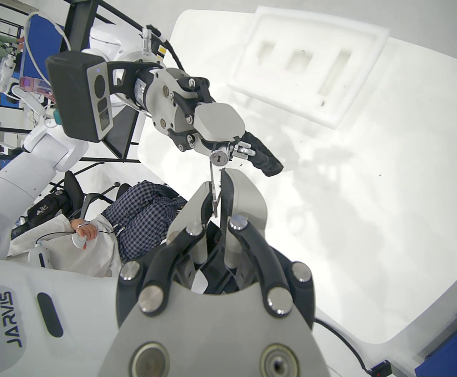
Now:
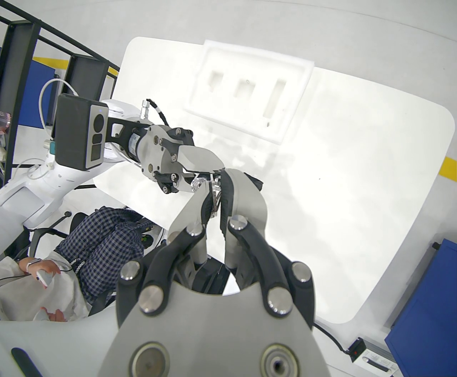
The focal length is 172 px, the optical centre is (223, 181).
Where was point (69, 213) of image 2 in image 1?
[118, 184]
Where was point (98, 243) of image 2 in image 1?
[137, 212]
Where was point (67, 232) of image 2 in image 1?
[114, 199]
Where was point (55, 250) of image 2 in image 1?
[101, 214]
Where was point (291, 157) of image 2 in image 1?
[347, 145]
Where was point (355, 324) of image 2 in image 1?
[386, 347]
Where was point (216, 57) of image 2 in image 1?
[269, 25]
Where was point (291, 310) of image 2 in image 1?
on the gripper
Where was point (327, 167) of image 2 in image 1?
[392, 161]
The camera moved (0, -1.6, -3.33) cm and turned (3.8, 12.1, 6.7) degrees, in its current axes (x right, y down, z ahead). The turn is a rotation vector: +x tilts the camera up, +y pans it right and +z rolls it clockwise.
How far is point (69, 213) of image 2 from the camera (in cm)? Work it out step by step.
Same point in image 1: (118, 184)
Lens distortion: too large to triangulate
Estimated depth ~ 158.4 cm
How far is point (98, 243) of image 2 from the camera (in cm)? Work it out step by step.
Same point in image 1: (137, 212)
Lens distortion: small
Without the rotation = (137, 212) rotated by (-3.8, -12.1, -6.7) degrees = (89, 243)
Disparity in x = 89 - 98 = -9 px, too small to triangulate
Estimated depth ~ 82.5 cm
